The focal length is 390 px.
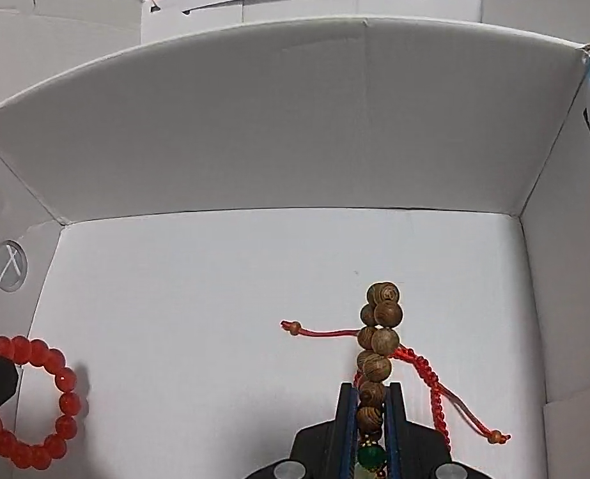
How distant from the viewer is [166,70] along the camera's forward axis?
160 millimetres

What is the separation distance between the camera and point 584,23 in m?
0.12

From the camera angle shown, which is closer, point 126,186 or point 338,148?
point 338,148

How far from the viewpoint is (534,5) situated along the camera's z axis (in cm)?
17.3

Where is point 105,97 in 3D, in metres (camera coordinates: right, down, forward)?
(-0.097, -0.073, 0.172)

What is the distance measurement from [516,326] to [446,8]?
298 mm

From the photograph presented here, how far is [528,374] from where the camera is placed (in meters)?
0.16

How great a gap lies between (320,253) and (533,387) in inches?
5.22

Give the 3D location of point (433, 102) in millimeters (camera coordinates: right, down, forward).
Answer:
(57, -61, 156)

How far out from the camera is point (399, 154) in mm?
187

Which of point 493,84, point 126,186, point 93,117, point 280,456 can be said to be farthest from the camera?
point 126,186

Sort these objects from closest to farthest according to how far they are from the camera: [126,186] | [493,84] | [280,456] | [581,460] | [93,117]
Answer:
1. [581,460]
2. [493,84]
3. [280,456]
4. [93,117]
5. [126,186]

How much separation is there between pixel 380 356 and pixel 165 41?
0.15 meters

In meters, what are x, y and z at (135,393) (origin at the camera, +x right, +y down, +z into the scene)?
(-0.091, 0.079, 0.192)

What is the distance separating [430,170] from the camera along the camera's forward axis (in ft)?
0.63

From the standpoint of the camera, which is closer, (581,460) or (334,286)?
(581,460)

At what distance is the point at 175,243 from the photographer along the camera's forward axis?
0.785 feet

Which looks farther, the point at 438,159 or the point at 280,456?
the point at 438,159

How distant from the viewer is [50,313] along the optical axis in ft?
0.77

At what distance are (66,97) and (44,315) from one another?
0.490 ft

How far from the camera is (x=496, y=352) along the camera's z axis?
0.17 meters

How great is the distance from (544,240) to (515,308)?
3.9 cm

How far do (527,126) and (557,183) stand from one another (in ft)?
0.10
